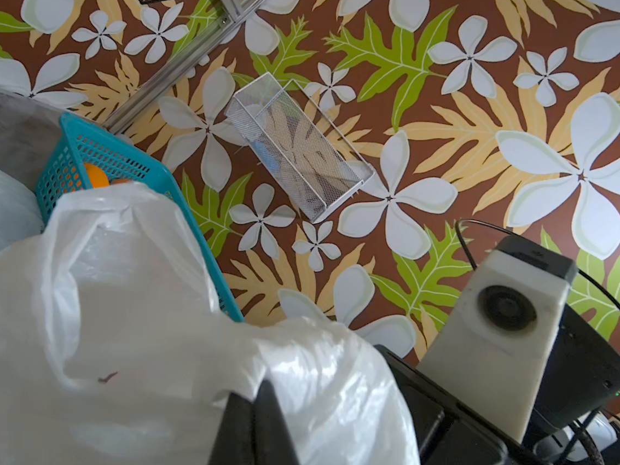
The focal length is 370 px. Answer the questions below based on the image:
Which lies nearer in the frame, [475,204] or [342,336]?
[342,336]

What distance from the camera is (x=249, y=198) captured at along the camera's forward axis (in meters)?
0.795

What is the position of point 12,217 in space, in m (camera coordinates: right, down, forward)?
(-0.341, -0.015, 0.372)

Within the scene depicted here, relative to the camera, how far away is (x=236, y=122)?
25.98 inches

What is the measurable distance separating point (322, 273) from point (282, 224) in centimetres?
12.6

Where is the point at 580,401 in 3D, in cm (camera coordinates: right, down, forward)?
(14.6, 8.5, 24.0)

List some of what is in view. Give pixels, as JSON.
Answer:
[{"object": "plastic bag", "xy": [11, 412]}]

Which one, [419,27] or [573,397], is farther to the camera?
[419,27]

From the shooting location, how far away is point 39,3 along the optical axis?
0.456 m

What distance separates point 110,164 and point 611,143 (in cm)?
85.3

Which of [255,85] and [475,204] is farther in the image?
[475,204]

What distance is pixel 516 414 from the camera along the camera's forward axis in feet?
0.650

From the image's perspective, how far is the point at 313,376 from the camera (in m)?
0.108

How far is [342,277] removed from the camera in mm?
780

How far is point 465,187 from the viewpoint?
0.748m

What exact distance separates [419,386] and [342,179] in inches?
23.48

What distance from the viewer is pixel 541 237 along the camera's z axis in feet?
2.419

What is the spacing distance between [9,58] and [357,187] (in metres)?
0.639
